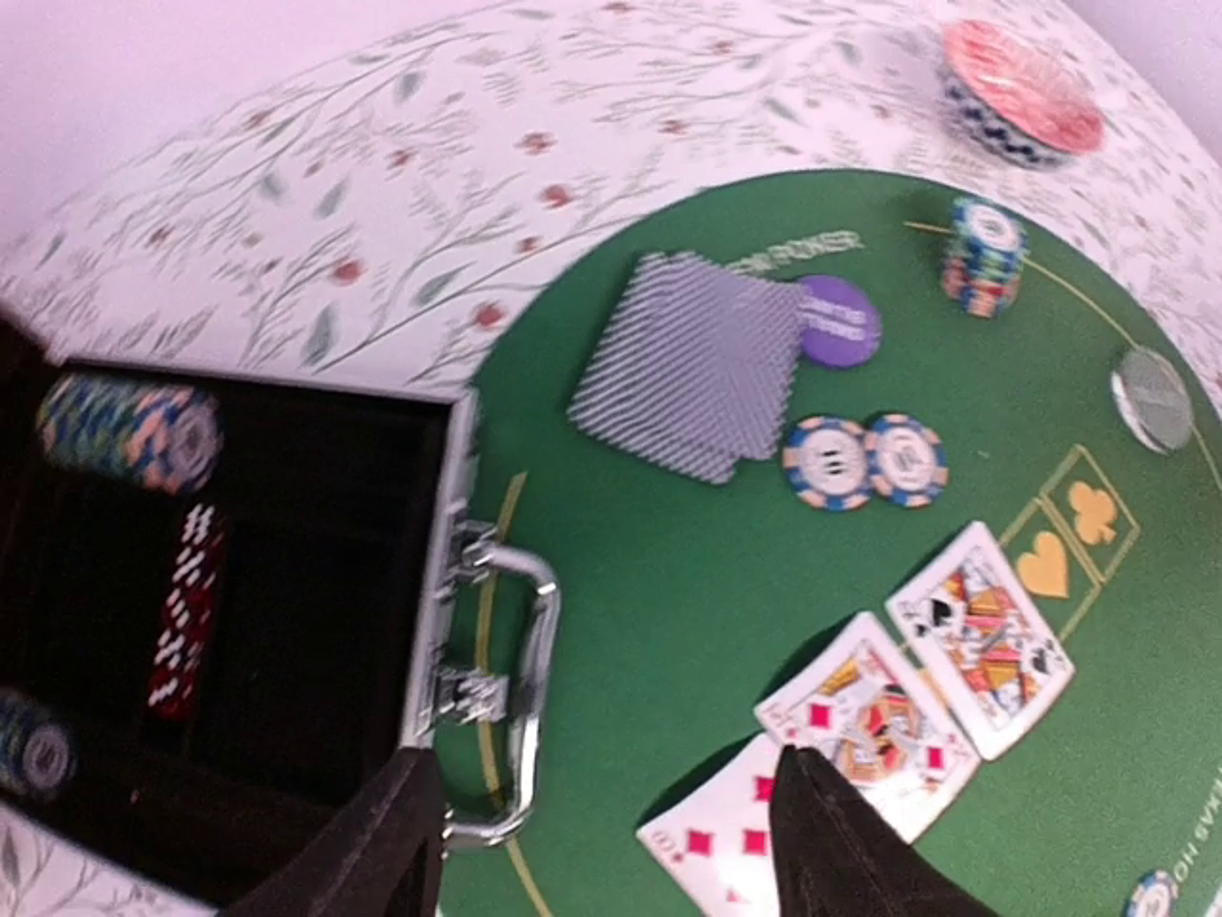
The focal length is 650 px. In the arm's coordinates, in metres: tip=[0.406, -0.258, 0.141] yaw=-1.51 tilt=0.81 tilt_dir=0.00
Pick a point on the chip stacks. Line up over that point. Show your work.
Chip stacks: pixel (125, 432)
Spot straight below the gripper: (586, 728)
Gap right in the picture ≈ -0.178 m
Gap up in the picture ≈ 0.093 m
Picture right, in the arm's axes = (cos(yaw), sin(yaw)) = (cos(-1.51), sin(-1.51)) = (0.061, -0.998)
Picture up, in the arm's axes = (-sin(yaw), cos(yaw)) = (0.998, 0.061)
Move = gap right · picture right + gap up · picture up = -0.178 · (0.061, -0.998) + 0.093 · (0.998, 0.061) = (0.082, 0.183) m
New position = tip + move = (0.406, -0.258) + (0.082, 0.183) = (0.488, -0.075) m
Length of the move = √(0.082² + 0.183²) = 0.201 m
Already lined up (within 0.02 m)? 0.201 ≥ 0.02, so no
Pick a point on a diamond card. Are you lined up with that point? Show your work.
Diamond card: pixel (734, 837)
Spot straight below the gripper: (586, 728)
Gap right in the picture ≈ 0.053 m
Gap up in the picture ≈ -0.042 m
Picture right, in the arm's axes = (cos(yaw), sin(yaw)) = (cos(-1.51), sin(-1.51)) = (0.061, -0.998)
Picture up, in the arm's axes = (-sin(yaw), cos(yaw)) = (0.998, 0.061)
Move = gap right · picture right + gap up · picture up = 0.053 · (0.061, -0.998) + (-0.042) · (0.998, 0.061) = (-0.039, -0.055) m
New position = tip + move = (0.406, -0.258) + (-0.039, -0.055) = (0.367, -0.313) m
Length of the move = √((-0.039)² + (-0.055)²) = 0.067 m
Lined up (within 0.02 m)? 0.067 ≥ 0.02, so no
